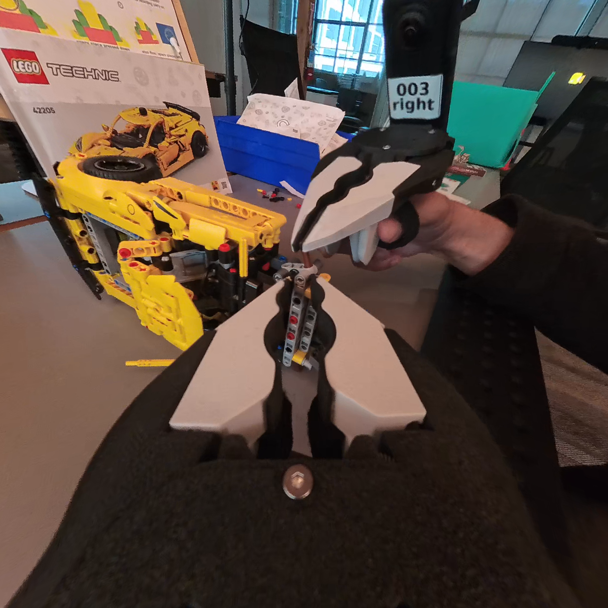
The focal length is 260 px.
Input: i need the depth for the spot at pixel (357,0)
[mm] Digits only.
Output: 4878
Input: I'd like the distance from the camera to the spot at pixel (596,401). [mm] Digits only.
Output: 1112
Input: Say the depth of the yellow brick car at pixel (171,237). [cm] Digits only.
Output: 17.0
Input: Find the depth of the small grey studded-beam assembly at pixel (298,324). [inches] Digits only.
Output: 6.6
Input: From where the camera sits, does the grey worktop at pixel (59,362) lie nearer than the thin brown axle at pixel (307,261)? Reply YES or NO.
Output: NO
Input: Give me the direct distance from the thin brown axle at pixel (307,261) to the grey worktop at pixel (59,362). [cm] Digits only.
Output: 21.0
